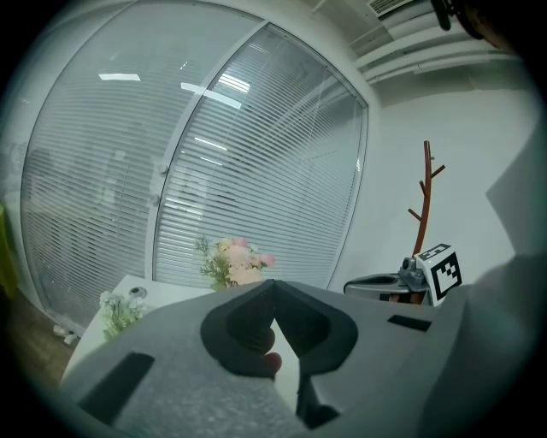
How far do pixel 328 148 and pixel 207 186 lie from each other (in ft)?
2.27

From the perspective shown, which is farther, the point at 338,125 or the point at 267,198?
the point at 338,125

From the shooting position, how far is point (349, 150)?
78.5 centimetres

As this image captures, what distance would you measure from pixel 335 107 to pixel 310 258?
102.5 centimetres

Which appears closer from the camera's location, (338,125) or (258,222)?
(258,222)

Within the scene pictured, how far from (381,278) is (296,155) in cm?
59.3

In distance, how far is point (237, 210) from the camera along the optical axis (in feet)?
1.67

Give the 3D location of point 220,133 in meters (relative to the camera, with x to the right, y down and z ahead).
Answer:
(-0.200, -0.324, 0.423)

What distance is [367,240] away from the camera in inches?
30.35

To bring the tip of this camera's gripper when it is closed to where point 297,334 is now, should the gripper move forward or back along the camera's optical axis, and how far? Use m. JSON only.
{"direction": "back", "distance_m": 0.037}

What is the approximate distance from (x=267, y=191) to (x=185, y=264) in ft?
1.52

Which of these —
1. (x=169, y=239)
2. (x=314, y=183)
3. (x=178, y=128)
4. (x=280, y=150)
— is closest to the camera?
(x=178, y=128)

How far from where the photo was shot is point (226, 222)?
19.61 inches

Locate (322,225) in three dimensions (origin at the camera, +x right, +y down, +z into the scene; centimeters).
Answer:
(30.3, 4.9, 76.3)

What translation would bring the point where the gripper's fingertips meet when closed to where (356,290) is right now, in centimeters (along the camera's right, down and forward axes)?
(12.6, 6.4, 6.0)

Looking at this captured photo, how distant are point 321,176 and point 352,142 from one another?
0.47 m

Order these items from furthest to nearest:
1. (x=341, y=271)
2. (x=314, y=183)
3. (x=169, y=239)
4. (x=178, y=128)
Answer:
(x=341, y=271)
(x=314, y=183)
(x=169, y=239)
(x=178, y=128)

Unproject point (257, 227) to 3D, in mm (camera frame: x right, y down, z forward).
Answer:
(-69, 43, 563)

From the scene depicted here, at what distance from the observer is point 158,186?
13.62 inches

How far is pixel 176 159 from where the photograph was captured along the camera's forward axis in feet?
1.22

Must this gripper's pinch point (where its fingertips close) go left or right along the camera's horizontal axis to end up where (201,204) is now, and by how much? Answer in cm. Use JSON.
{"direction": "left", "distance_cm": 27.6}

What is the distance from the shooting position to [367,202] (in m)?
0.82

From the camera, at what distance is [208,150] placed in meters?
0.42

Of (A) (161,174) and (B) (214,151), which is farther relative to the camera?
(B) (214,151)

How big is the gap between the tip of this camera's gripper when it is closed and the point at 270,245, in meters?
0.51

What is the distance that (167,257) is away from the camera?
0.41 metres

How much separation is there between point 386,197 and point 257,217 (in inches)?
34.72
